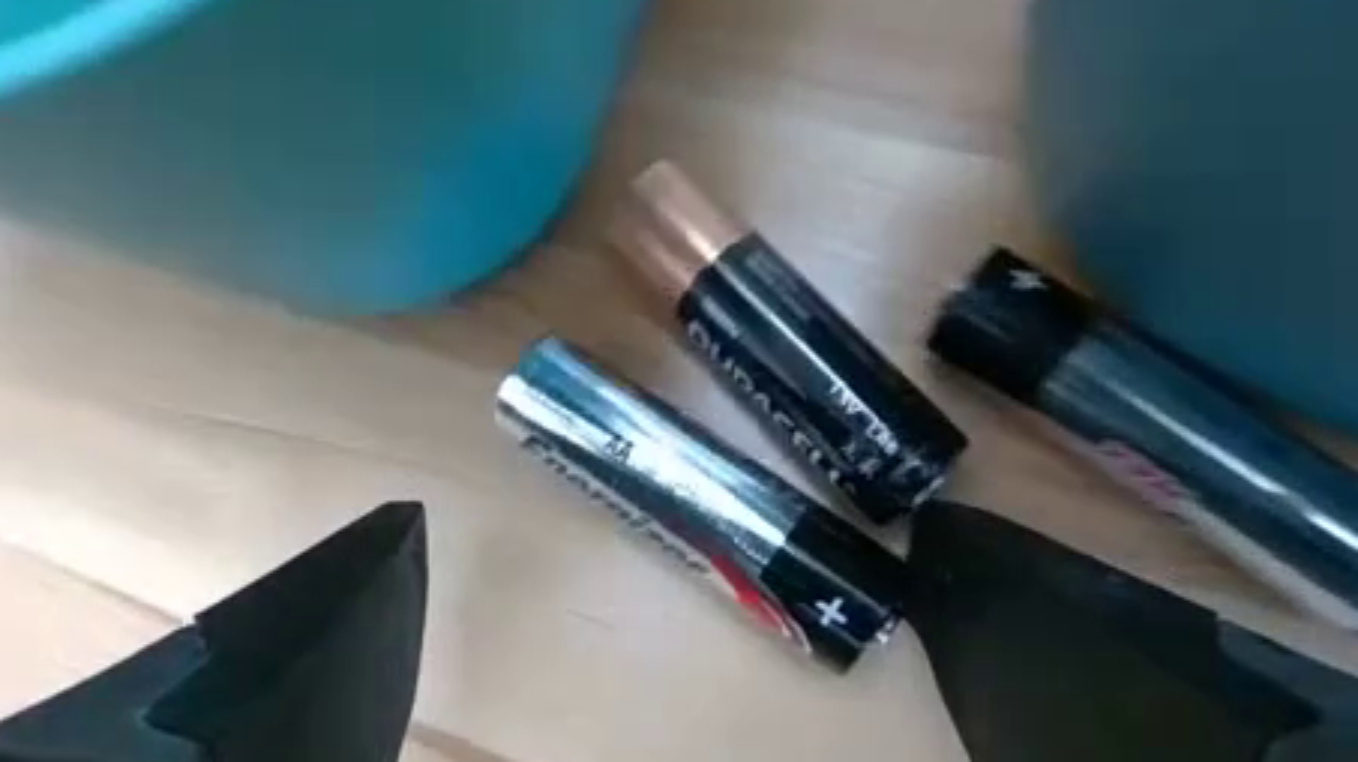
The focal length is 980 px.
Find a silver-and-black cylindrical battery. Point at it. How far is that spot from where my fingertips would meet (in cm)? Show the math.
Where the fingertips would meet: pixel (671, 552), depth ≈ 10.9 cm
Silver-and-black cylindrical battery: pixel (1329, 538), depth ≈ 8.3 cm
Ahead = object depth − fingertip depth = 8.3 − 10.9 = -2.6 cm
Right of the fingertips ≈ 5.4 cm
Down from the fingertips ≈ -0.5 cm
Distance = √(ahead² + right² + down²) = √((-2.6)² + 5.4² + (-0.5)²) = 6.0 cm
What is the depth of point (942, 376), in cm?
10.0
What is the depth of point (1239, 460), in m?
0.09
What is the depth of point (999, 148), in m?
0.10
